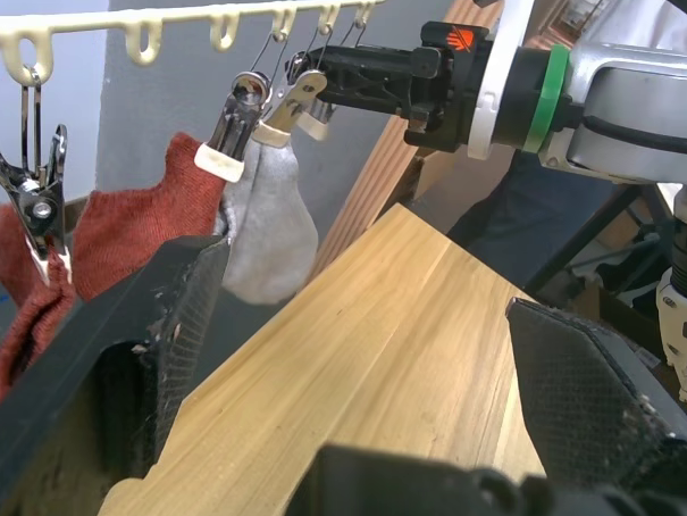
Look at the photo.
In this photo, of the spot at pixel column 487, row 284 and the spot at pixel column 631, row 472, the more distant one is the spot at pixel column 487, row 284.
The spot at pixel column 81, row 485 is at a depth of sixty-three millimetres.
Measured from the camera, the spot at pixel column 622, row 163 is two hundred six millimetres away.
Depth-wise, of the spot at pixel column 296, row 96 and the spot at pixel column 359, row 413, the nearer is the spot at pixel column 296, row 96.
Straight-line distance, the spot at pixel column 671, row 341 to the spot at pixel column 631, row 472: two hundred ninety-two millimetres.
